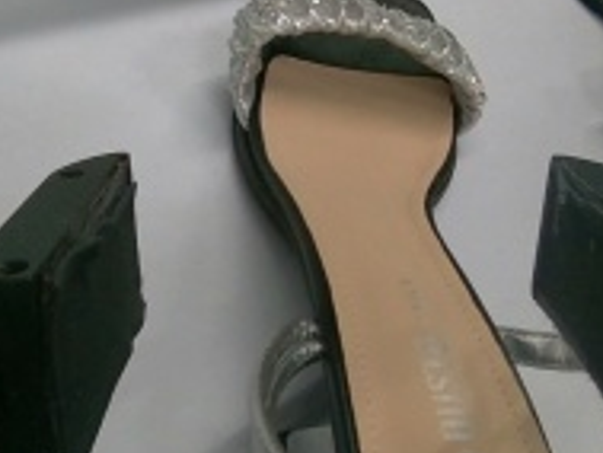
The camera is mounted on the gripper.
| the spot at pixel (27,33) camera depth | 238 millimeters |
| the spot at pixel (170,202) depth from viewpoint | 223 millimeters |
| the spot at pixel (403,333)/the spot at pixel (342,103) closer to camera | the spot at pixel (403,333) |
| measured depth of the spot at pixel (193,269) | 214 millimeters |
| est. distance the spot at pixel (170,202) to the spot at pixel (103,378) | 137 millimeters |
